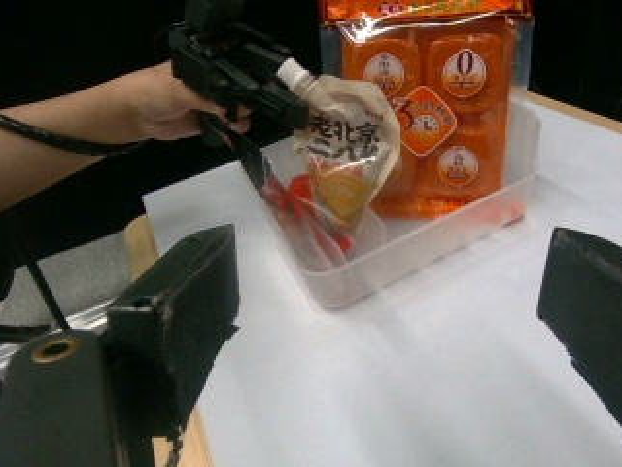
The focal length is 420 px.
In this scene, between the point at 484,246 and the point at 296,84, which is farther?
the point at 484,246

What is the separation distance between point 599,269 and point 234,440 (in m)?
0.264

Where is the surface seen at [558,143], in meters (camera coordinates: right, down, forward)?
(0.279, -0.102, 0.452)

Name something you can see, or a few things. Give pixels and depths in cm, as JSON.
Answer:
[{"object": "bright orange bag", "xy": [432, 88], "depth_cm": 35.4}, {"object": "spouted pouch", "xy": [345, 160], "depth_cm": 32.0}]

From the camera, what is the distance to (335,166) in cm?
32.2

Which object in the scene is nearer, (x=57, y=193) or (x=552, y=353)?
(x=552, y=353)

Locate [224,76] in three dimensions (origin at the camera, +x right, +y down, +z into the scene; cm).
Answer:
(-6.6, -12.1, 33.2)

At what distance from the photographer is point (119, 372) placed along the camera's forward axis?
0.065m

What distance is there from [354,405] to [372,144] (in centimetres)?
18.4

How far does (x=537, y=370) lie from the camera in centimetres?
26.2

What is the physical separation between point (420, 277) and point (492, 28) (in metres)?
0.208

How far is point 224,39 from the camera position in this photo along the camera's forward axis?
35.8 cm

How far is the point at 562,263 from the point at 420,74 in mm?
312

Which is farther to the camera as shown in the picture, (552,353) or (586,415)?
(552,353)

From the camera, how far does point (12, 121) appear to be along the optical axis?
0.381 m

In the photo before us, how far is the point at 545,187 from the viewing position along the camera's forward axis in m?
0.399

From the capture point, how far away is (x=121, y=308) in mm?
64

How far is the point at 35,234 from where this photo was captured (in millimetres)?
1426
